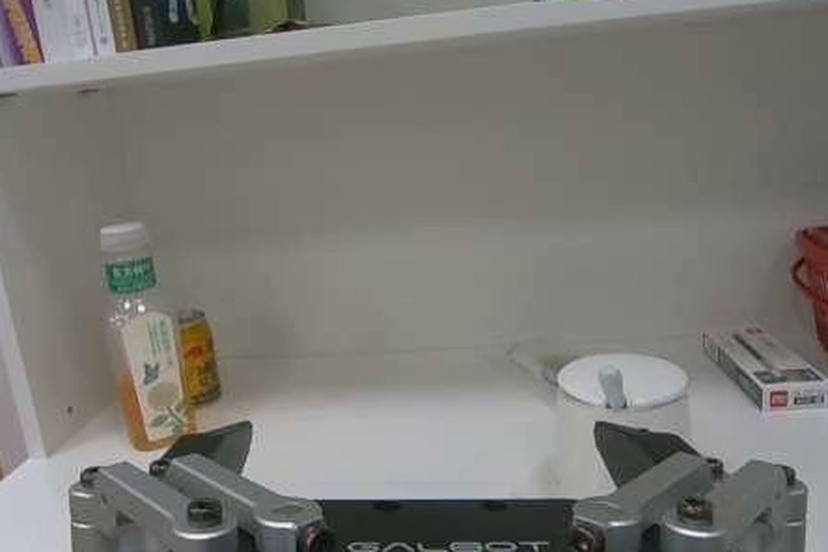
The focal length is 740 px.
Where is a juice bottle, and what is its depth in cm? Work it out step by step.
Location: (142, 331)
Edge pixels: (125, 224), (158, 448)
Size in the image = √((158 - 125)² + (448 - 224)²) = 226 px
Physical size ≈ 20.3 cm
Distance = focal length · physical size / size in the image = 740 · 20.3 / 226 = 66.5 cm
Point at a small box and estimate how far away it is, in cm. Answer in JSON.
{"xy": [767, 370], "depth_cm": 64.2}
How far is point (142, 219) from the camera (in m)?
0.857
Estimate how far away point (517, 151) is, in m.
0.770
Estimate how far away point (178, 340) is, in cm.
66.2
